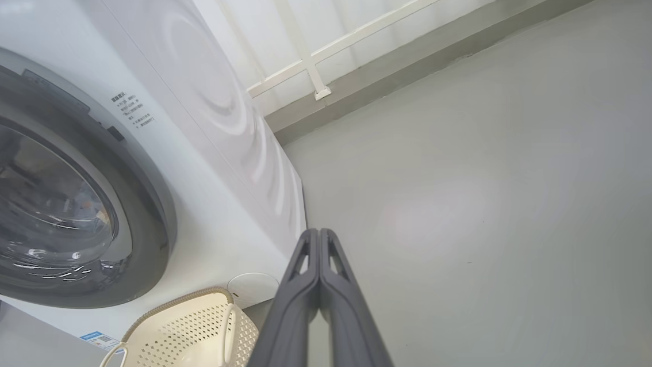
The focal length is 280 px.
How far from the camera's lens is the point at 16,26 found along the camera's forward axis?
0.948ft

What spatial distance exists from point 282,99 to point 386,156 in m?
0.699

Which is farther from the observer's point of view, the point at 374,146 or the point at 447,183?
the point at 374,146

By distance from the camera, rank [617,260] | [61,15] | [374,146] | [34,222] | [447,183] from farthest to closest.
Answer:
1. [374,146]
2. [447,183]
3. [34,222]
4. [617,260]
5. [61,15]

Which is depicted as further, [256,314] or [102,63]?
[256,314]

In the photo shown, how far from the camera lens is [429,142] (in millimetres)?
863

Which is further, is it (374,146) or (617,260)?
(374,146)

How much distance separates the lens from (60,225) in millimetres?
518

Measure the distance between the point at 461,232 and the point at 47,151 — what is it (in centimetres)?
70.0

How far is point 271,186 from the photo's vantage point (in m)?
0.652

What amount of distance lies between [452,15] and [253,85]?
926mm

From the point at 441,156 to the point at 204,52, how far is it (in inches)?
24.90

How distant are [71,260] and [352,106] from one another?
1.062 metres

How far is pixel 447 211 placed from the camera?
0.641m

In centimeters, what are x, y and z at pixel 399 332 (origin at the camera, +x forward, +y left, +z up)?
(47.8, -12.9, -26.2)

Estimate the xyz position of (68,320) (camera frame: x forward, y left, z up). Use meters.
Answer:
(0.569, 0.597, -0.314)

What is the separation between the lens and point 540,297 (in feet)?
1.430

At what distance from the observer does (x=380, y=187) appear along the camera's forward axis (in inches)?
31.67

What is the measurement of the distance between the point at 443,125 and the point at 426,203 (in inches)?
13.09

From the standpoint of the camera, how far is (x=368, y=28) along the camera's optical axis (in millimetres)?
1230

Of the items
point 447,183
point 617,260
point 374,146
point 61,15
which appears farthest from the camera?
point 374,146

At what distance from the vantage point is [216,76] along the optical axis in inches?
23.89

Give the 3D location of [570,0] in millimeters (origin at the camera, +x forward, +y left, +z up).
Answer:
(1105, -898, 673)
